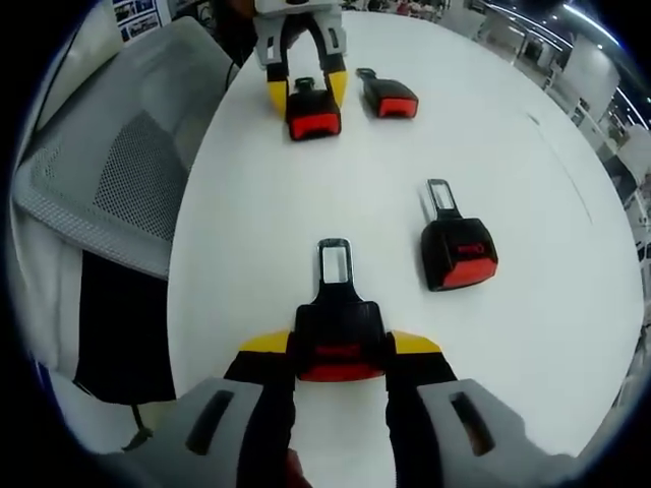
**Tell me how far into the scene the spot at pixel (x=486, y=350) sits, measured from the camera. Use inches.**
Approximately 4.8 in.

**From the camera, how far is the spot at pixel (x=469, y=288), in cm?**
I'd estimate 14.4 cm.

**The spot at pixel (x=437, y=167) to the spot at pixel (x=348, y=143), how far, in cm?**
That's roughly 9.6 cm.

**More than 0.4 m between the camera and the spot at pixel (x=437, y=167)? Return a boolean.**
false

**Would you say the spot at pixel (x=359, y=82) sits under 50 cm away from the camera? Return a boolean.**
true

